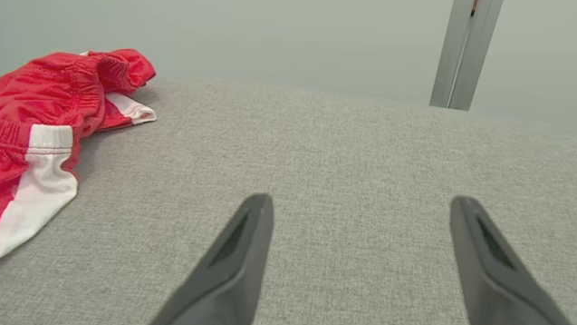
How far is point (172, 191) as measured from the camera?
293 millimetres

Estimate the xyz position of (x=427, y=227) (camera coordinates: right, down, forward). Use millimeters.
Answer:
(87, 40, 265)

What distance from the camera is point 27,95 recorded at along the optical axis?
1.082 feet

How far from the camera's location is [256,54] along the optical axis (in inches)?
30.12

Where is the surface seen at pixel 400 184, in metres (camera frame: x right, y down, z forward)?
(0.079, 0.015, 0.303)

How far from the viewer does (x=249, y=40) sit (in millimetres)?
756

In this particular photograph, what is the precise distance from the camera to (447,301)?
21.8cm

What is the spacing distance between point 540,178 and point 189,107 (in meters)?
0.30

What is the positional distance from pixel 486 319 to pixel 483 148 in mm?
310

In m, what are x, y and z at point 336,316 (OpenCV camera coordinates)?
(0.024, 0.076, 0.213)

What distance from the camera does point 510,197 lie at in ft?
0.97

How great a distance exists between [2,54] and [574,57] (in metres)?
0.99

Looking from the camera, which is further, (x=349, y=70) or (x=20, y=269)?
(x=349, y=70)

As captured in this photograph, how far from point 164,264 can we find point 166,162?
0.331 feet

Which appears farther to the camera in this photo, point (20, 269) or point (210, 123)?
point (210, 123)

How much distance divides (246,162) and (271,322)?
139mm

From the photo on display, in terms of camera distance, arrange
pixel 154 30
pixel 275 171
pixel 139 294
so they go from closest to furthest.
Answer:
pixel 139 294 → pixel 275 171 → pixel 154 30

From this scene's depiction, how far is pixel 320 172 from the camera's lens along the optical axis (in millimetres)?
313

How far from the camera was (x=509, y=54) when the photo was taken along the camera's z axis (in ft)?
2.24

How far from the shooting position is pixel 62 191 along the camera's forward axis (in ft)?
0.95

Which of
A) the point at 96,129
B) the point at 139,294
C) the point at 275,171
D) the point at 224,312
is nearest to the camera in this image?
the point at 224,312

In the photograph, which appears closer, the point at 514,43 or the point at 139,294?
the point at 139,294

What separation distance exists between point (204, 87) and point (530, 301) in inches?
16.30
